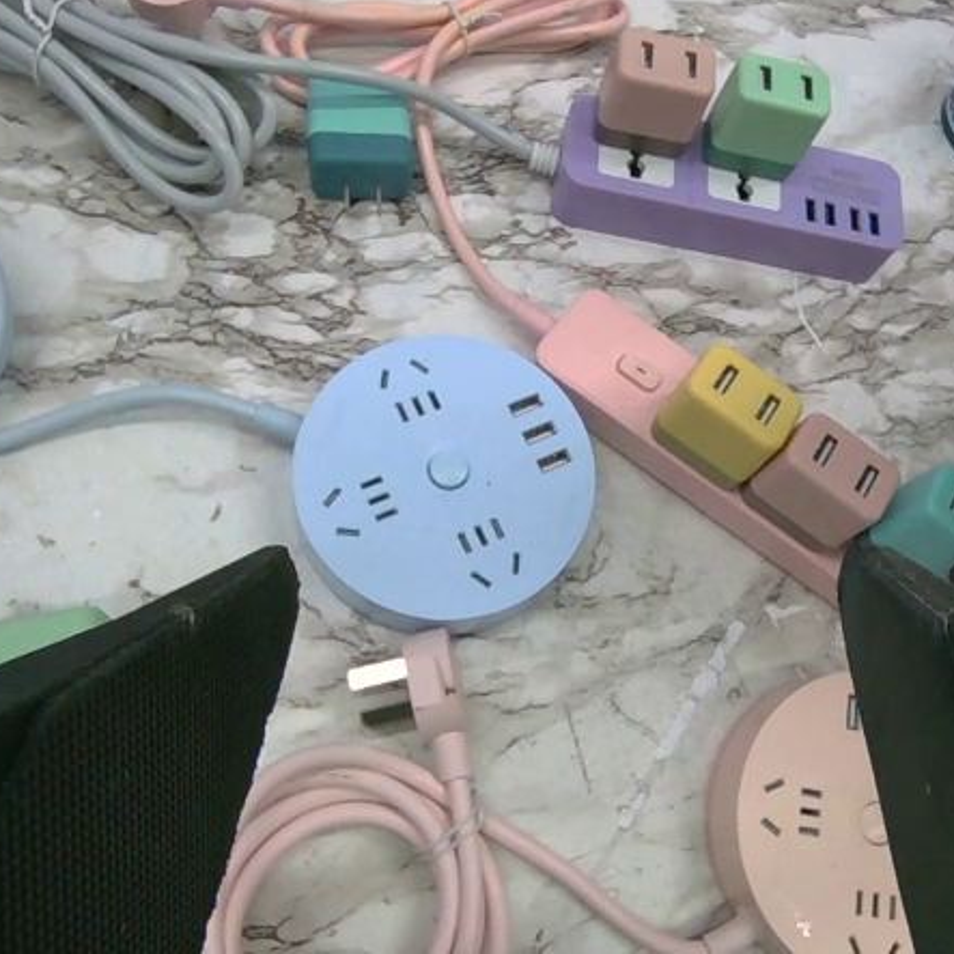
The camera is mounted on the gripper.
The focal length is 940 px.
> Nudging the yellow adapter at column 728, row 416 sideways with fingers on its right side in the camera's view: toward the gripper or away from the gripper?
toward the gripper
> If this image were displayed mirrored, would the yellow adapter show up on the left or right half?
left
